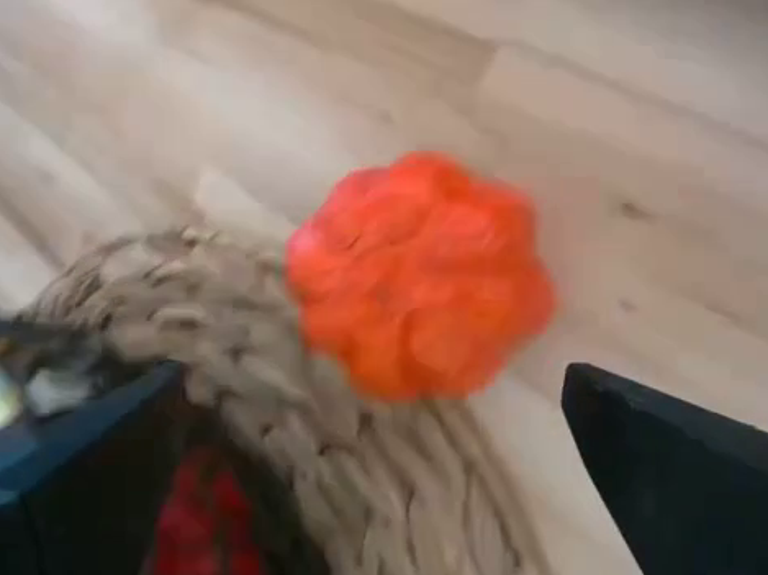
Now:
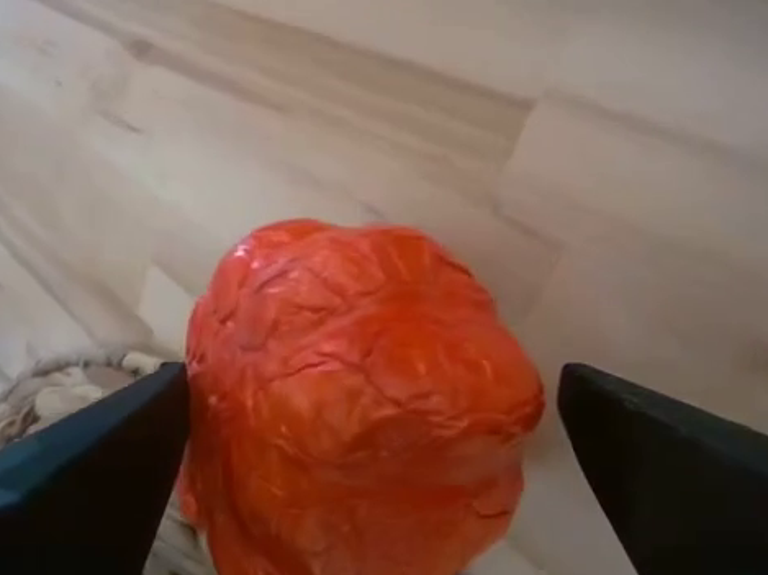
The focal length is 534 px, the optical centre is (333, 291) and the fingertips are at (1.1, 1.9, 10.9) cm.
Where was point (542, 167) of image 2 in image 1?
[503, 92]
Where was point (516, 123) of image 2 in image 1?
[484, 58]
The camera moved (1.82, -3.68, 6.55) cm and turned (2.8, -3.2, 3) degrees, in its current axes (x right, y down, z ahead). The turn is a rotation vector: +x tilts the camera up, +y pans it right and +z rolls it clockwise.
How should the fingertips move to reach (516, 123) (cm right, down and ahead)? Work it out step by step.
Same point in image 1: (484, 58)
Lens distortion: small
With the camera's turn undone = (484, 58) rotated by (-2.8, 3.2, -3) degrees = (502, 77)
Parallax in y = 77 - 123 = -46 px
Pixels from centre = 77 - 291 = -214 px
Depth = (focal length * move down - pixels from centre * move ahead) / parallax = (534 * (-3.68) - (-214) * 6.55) / (-46) = (-1965.12 - (-1401.7)) / (-46) = -563.42 / (-46) = 12.2 cm
Right of the camera = (x - centre x) * depth / focal length = (516 - 333) * 12.2 / 534 = 4.2 cm
Down from the camera = (y - centre y) * depth / focal length = (123 - 291) * 12.2 / 534 = -3.8 cm
From the fingertips = (right, down, depth) - fingertips = (4.2, -3.8, 12.2) - (1.1, 1.9, 10.9) = (3.1, -5.7, 1.3) cm
Would closing now pinch that exact spot? no
